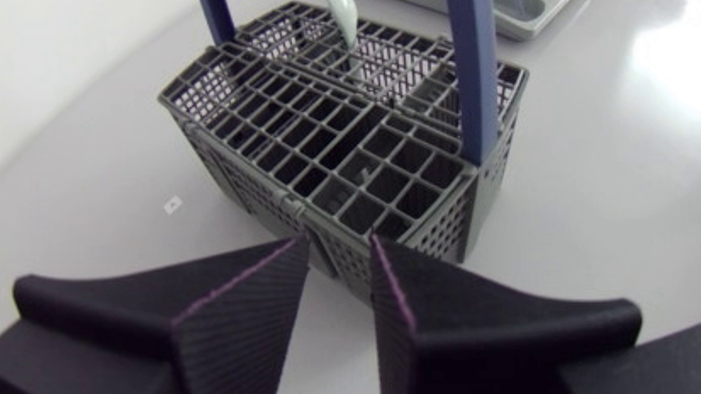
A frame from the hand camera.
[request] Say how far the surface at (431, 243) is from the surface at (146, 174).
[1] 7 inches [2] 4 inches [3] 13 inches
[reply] [3]
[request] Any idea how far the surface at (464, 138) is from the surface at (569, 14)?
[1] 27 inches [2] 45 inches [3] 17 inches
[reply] [3]
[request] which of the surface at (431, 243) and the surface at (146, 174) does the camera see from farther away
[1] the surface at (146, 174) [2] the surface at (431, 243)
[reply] [1]
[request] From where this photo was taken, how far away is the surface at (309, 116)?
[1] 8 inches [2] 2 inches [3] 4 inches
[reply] [1]
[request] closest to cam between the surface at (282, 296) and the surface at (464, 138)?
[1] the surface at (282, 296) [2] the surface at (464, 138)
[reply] [1]
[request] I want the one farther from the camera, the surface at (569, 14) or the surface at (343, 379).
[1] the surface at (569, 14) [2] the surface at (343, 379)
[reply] [1]
